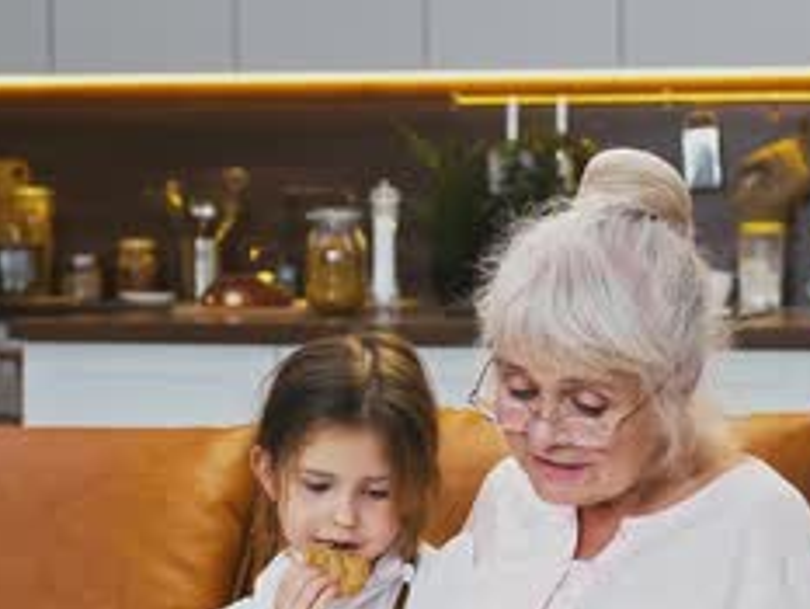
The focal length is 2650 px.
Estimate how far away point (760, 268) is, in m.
5.742
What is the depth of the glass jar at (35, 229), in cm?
676.6
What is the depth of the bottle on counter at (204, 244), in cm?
663.3
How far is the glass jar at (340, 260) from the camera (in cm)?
515.2
